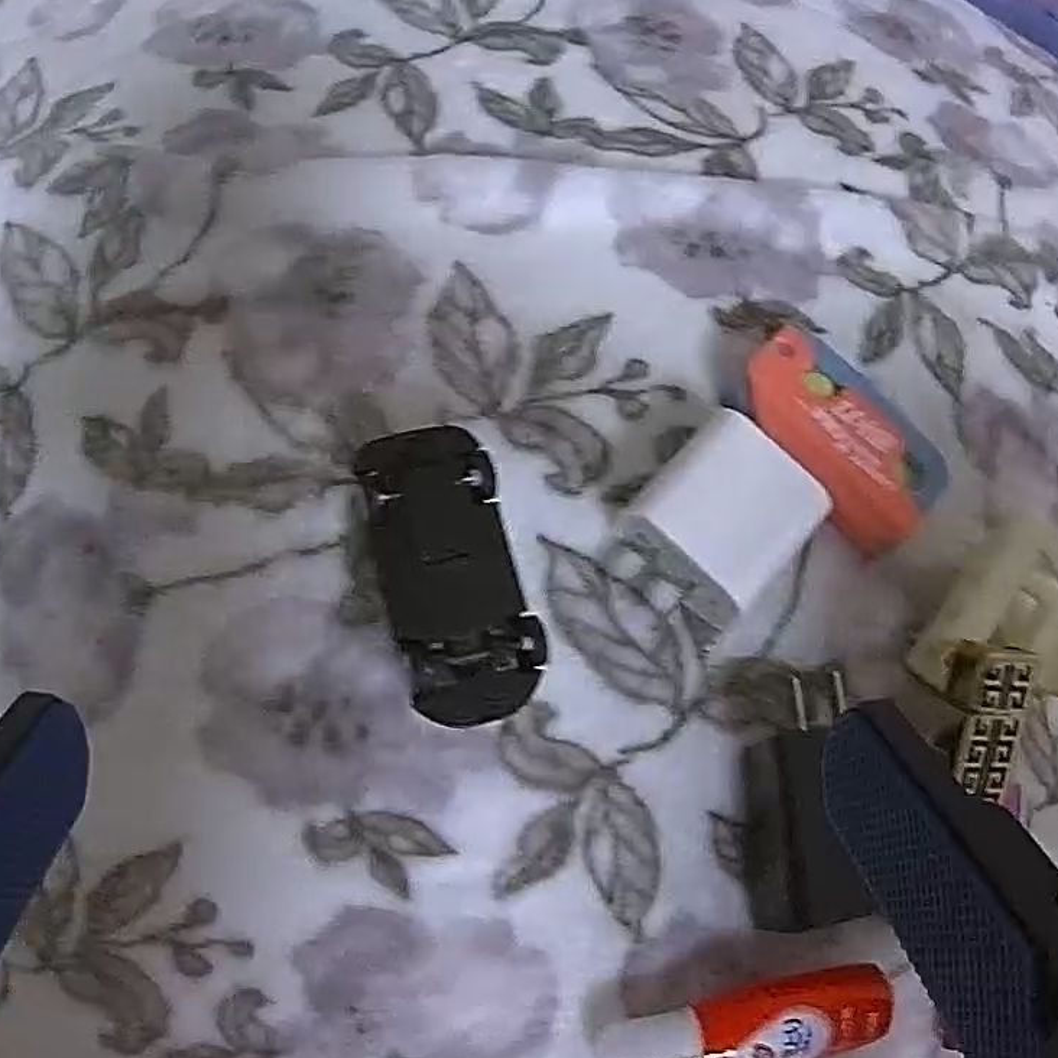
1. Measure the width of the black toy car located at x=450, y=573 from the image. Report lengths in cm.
3.4 centimeters
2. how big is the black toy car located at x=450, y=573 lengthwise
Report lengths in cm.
7.4 centimeters
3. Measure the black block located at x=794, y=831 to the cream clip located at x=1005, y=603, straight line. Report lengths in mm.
88 millimeters
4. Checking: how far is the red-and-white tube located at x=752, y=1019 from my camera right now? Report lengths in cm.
17.0 centimeters
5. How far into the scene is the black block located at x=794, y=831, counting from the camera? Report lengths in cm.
18.3 centimeters
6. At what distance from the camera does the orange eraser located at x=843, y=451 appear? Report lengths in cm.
23.1 centimeters
